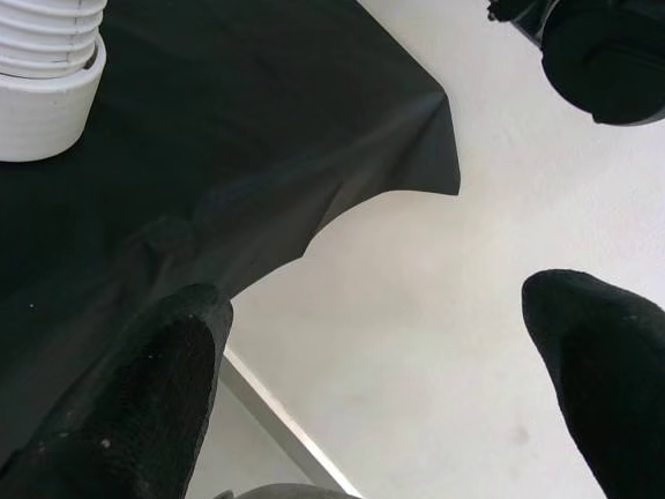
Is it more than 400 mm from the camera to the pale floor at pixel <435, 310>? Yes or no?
Yes
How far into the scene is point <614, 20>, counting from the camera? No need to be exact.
183 mm
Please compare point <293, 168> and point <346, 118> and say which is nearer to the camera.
Point <293, 168>
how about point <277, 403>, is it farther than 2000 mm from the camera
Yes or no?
No
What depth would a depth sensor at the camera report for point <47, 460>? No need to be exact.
58 mm
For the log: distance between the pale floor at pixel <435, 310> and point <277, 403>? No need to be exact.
471 mm
